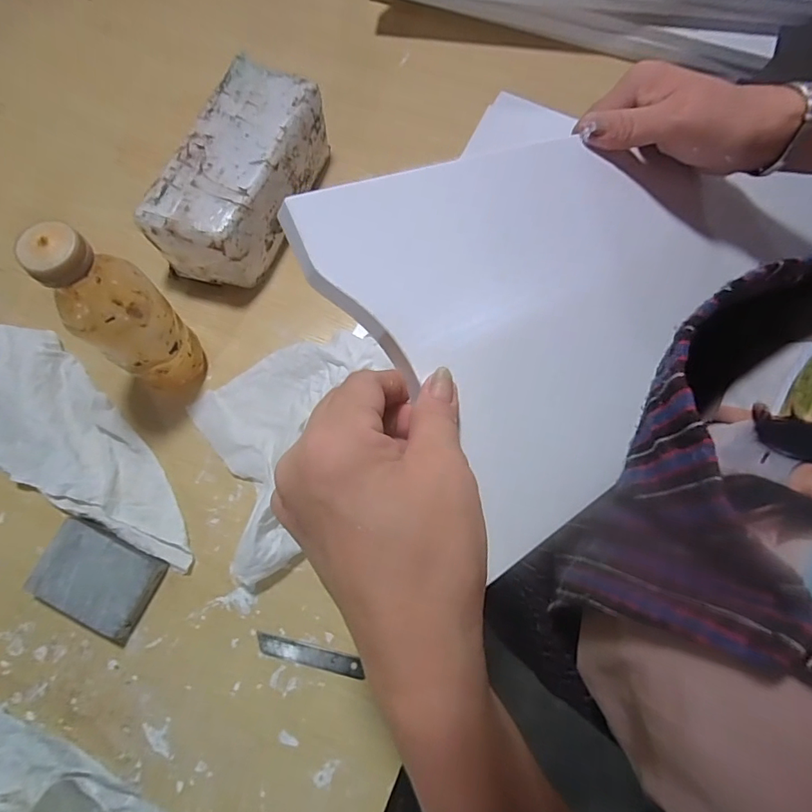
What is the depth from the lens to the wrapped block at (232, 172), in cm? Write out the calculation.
Opposite edges: (300, 77), (182, 278)
True span parallel to the image plane ≈ 24.8 cm
Span in the image = sqrt((300 - 182)^2 + (278 - 77)^2) = 233 px
Focal length ≈ 460 px
Distance = focal length * true span / span in the image = 460 * 24.8 / 233 = 49.0 cm
